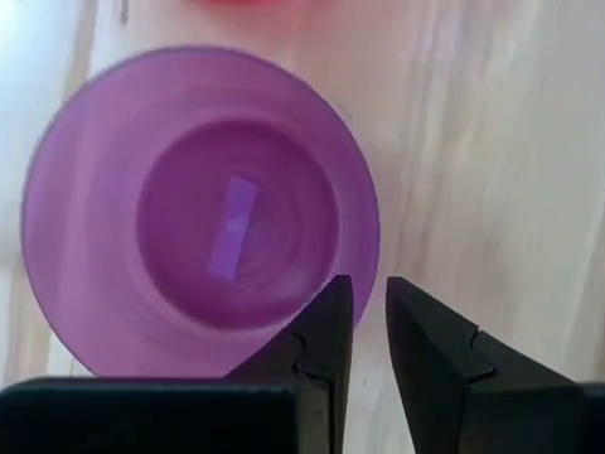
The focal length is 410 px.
1. How distant is point (270, 222) from point (284, 93)? Report lengths in centimeters. Leave out the unit.
5
2. Let me know the depth of point (535, 295). Report lengths in centimeters. Leave out the unit.
16
3. What's the depth to point (591, 58)? Report lengths in centimeters. Leave out the unit.
15
4. Please give distance of point (494, 121) from point (1, 61). Report lengths in centimeters. Leave out the unit.
22
